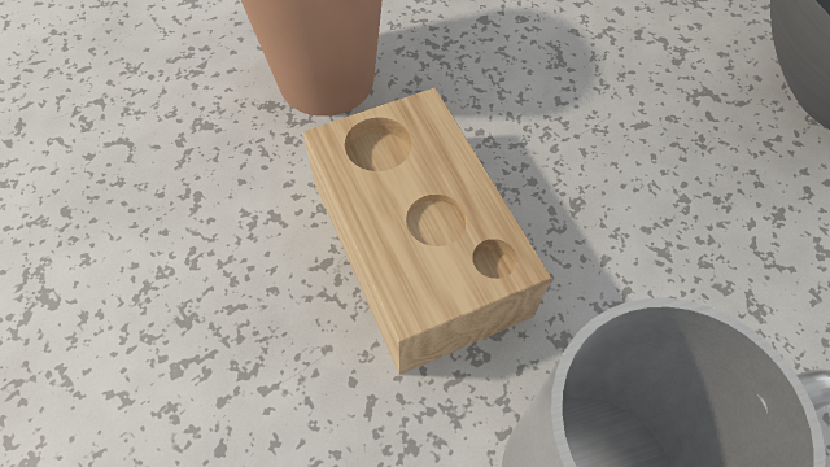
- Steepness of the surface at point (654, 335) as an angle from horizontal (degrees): 90
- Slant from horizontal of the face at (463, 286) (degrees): 0
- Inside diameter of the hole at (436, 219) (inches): 1.0
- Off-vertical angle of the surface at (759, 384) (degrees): 0
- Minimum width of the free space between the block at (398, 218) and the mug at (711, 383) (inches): 1.4
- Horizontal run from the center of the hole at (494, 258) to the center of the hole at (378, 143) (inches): 3.1
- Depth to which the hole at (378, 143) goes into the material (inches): 0.4
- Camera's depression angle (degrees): 60
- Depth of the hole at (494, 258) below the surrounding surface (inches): 0.4
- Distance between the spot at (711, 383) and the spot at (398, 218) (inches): 5.4
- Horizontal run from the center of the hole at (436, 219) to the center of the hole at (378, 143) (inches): 1.9
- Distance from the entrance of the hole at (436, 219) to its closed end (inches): 0.2
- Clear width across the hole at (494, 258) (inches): 0.7
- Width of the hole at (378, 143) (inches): 1.2
